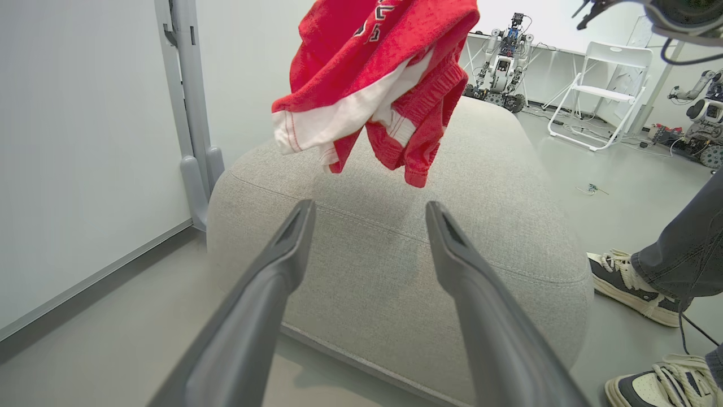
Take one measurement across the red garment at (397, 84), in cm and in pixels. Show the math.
Real size ≈ 14.9 cm
Endpoints: (291, 65), (460, 96)
Size in the image = √((460 - 291)² + (96 - 65)²) = 172 px
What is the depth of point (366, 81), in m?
0.203
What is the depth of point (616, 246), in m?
1.017
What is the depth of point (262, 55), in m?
0.729
